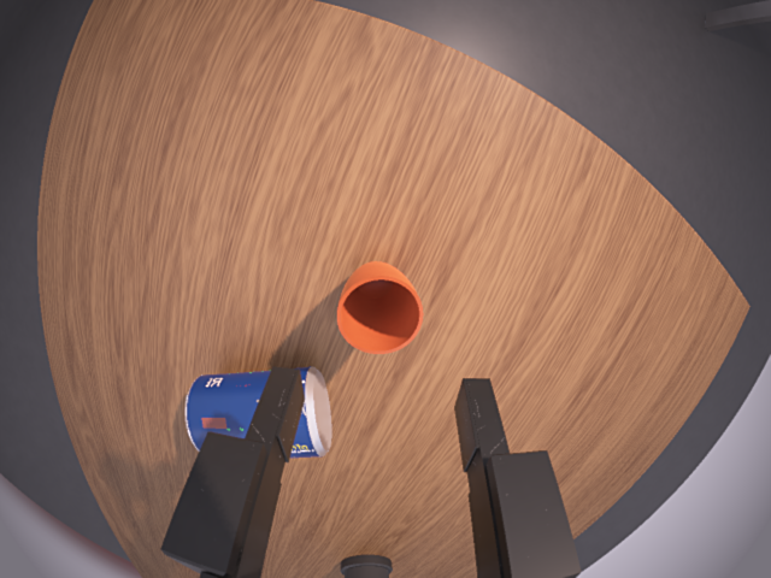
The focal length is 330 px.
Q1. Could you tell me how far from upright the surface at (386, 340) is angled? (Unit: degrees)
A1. 3

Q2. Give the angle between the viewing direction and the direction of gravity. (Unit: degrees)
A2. 21

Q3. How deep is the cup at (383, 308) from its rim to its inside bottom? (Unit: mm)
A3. 63

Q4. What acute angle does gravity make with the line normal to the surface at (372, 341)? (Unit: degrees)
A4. 87

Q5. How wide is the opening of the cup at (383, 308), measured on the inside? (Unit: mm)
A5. 46

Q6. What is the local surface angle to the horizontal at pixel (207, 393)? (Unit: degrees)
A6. 71

